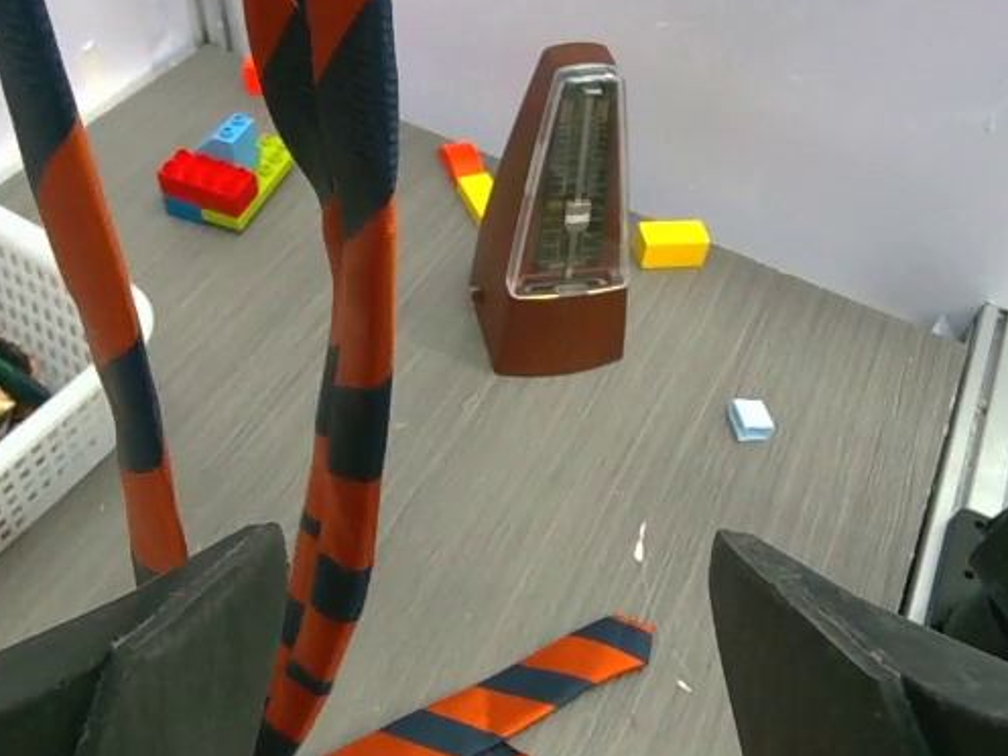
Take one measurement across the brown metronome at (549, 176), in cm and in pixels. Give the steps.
Physical span ≈ 20.6 cm
Endpoints: (549, 47), (549, 374)
Apparent span = 374 − 47 = 327 px
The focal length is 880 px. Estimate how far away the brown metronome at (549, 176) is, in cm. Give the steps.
Depth = focal length × physical span ÷ apparent span = 880 × 20.6 ÷ 327 = 55.4 cm
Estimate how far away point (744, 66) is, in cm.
63.5
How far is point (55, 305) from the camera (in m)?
0.499
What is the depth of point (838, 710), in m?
0.092
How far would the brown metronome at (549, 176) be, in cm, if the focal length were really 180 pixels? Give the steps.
Depth = focal length × physical span ÷ apparent span = 180 × 20.6 ÷ 327 = 11.3 cm
